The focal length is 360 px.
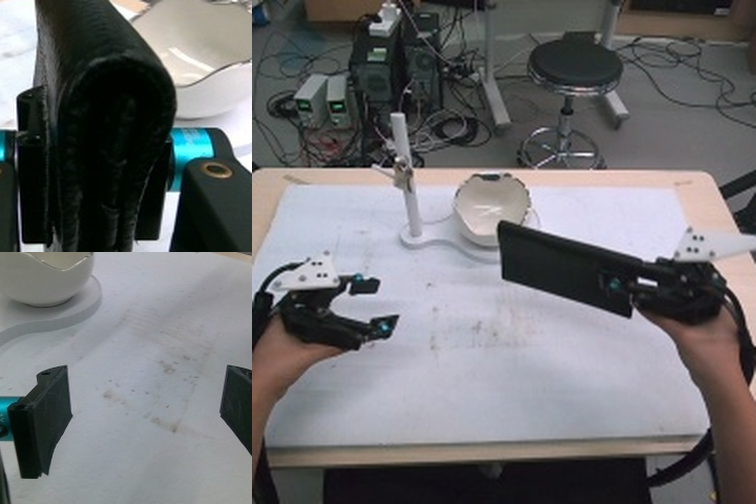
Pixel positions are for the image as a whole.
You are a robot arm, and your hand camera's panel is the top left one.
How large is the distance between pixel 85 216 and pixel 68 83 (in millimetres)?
27

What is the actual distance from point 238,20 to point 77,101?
0.323m

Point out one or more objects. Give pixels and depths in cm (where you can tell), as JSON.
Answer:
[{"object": "folded case", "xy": [90, 37]}, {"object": "bowl", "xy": [206, 43], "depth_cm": 38.0}]

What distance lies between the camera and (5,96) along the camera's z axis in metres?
0.415

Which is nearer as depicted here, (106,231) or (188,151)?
(106,231)

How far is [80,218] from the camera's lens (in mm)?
71

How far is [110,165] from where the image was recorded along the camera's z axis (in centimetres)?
6.6

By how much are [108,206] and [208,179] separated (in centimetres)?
2.2

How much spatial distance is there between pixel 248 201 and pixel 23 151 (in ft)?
0.159

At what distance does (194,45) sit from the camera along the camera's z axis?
1.271 feet

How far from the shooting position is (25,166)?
85 millimetres

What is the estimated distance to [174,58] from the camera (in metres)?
0.390

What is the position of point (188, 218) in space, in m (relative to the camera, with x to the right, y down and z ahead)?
(0.013, 0.019, 0.080)

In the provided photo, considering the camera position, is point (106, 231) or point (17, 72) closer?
point (106, 231)

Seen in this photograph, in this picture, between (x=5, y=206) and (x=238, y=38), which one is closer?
(x=5, y=206)

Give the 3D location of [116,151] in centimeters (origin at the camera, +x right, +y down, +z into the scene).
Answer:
(-0.2, 0.5, 6.5)

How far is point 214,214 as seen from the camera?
6.9cm

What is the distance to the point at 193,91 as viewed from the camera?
323 millimetres
